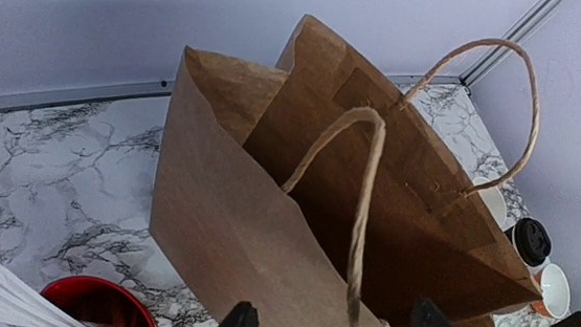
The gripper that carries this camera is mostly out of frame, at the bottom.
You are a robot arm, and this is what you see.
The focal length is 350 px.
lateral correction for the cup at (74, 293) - left
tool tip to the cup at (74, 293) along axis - 88 millimeters
